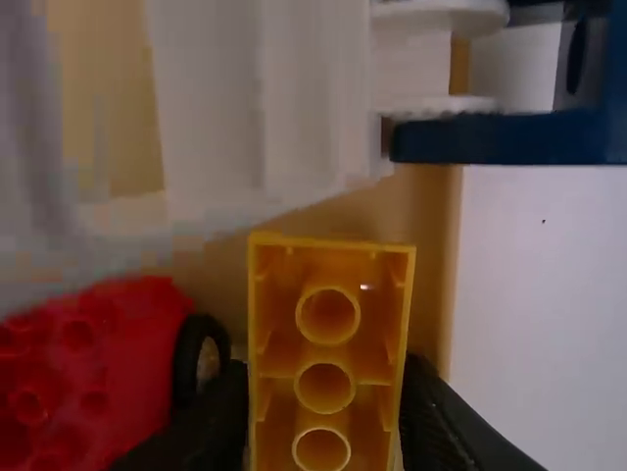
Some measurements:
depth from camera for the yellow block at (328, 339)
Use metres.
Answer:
0.077
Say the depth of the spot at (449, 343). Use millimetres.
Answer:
101
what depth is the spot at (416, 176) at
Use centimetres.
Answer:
9.2
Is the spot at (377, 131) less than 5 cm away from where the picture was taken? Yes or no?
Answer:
No.
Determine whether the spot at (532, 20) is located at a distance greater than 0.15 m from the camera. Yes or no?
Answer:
No.
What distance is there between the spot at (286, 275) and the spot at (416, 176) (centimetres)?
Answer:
3.9
